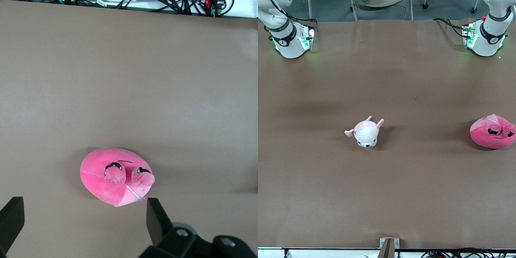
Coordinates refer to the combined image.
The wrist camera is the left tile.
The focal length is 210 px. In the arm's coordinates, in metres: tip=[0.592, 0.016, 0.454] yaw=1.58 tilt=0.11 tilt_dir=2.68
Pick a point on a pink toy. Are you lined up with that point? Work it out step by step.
Pink toy: pixel (115, 175)
Where the gripper would land: (88, 155)
Gap right in the picture ≈ 0.057 m
Gap up in the picture ≈ -0.030 m
Picture right, in the arm's axes = (cos(yaw), sin(yaw)) = (cos(1.58), sin(1.58)) = (-0.009, 1.000)
Picture up, in the arm's axes = (-sin(yaw), cos(yaw)) = (-1.000, -0.009)
Move = gap right × picture right + gap up × picture up = 0.057 × (-0.009, 1.000) + (-0.030) × (-1.000, -0.009) = (0.029, 0.057) m
New position = tip + move = (0.592, 0.016) + (0.029, 0.057) = (0.621, 0.073) m
Length of the move = √(0.029² + 0.057²) = 0.064 m
Lined up (within 0.02 m)? 0.064 ≥ 0.02, so no
